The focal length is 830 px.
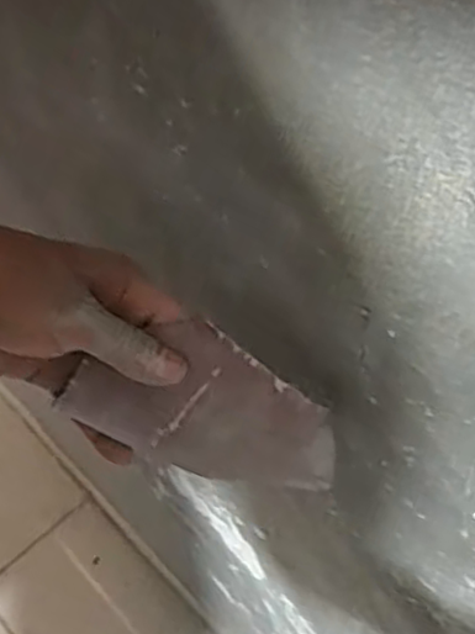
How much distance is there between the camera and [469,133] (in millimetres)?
248

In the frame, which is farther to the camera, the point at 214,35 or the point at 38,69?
the point at 38,69

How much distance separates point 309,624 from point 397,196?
0.585 metres

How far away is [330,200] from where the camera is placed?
0.326 meters

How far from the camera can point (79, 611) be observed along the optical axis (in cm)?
131.7

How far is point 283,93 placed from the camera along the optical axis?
1.014ft

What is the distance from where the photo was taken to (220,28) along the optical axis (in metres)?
0.314

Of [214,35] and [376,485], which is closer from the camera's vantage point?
[214,35]

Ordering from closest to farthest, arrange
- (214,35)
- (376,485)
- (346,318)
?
(214,35) < (346,318) < (376,485)

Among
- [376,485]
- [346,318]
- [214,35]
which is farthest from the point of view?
[376,485]

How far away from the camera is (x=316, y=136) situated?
1.012 feet

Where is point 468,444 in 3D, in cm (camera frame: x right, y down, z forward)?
(10.1, 5.6, 35.5)

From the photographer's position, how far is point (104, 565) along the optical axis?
1.364 metres

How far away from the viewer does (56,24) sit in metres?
0.424

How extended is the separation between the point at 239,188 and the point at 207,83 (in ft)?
0.172

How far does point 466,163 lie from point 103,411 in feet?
0.759

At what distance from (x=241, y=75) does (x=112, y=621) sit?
1157 mm

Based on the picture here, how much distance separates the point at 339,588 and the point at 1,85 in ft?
1.418

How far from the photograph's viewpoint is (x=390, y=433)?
1.327 feet

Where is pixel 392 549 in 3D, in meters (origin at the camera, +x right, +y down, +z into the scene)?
(0.094, 0.141, 0.495)

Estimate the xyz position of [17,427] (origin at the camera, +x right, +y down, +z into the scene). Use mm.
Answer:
(-385, 196, 1478)

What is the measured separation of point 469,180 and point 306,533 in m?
0.403
